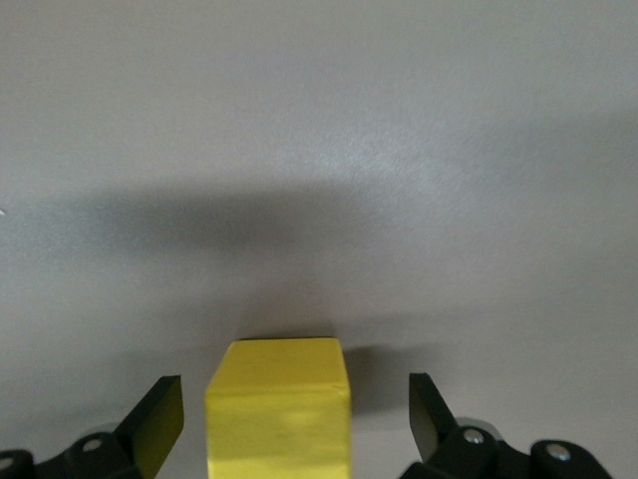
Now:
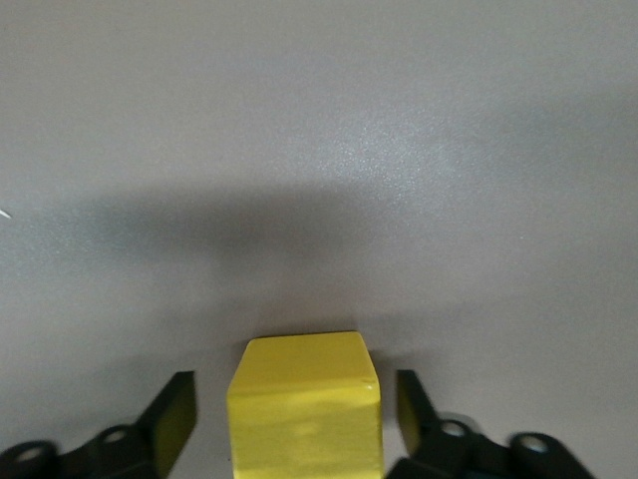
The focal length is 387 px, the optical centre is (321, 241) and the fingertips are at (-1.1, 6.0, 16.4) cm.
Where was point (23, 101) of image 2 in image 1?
[21, 102]
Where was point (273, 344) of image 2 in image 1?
[253, 347]
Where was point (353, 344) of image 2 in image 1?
[328, 351]
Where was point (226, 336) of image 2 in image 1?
[210, 337]
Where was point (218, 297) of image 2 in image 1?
[204, 299]
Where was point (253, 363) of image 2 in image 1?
[233, 365]
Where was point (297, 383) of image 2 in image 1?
[273, 386]
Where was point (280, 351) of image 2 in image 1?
[260, 354]
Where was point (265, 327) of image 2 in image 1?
[248, 329]
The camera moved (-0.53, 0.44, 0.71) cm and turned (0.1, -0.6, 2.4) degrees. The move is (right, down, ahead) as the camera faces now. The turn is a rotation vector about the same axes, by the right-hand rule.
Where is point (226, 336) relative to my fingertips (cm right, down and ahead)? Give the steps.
Match in image 1: (210, 337)
Lens distortion: small
With the camera's turn undone = (210, 337) rotated by (-0.1, 0.6, -2.4) degrees = (218, 342)
Disparity in x = 218 - 226 = -8 px, too small to triangulate
Depth by eye: about 17.0 cm
Right of the camera = (x - centre x) * depth / focal length = (226 - 321) * 17.0 / 387 = -4.2 cm
Down from the camera = (y - centre y) * depth / focal length = (336 - 241) * 17.0 / 387 = 4.2 cm
From the fingertips = (right, down, depth) - fingertips = (-4.2, 4.2, 17.0) - (-1.1, 6.0, 16.4) = (-3.1, -1.8, 0.6) cm
Between the fingers? maybe
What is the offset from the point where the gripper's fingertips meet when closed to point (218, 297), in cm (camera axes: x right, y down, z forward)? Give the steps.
Match in image 1: (204, 299)
Lens distortion: small
With the camera's turn undone = (204, 299) rotated by (-0.1, 0.6, -2.4) degrees = (211, 304)
Disparity in x = 211 - 218 = -7 px, too small to triangulate
Depth by eye: about 16.8 cm
Right of the camera = (x - centre x) * depth / focal length = (218 - 321) * 16.8 / 387 = -4.5 cm
Down from the camera = (y - centre y) * depth / focal length = (297 - 241) * 16.8 / 387 = 2.4 cm
From the fingertips = (right, down, depth) - fingertips = (-4.5, 2.4, 16.8) - (-1.1, 6.0, 16.4) = (-3.4, -3.6, 0.4) cm
Between the fingers? no
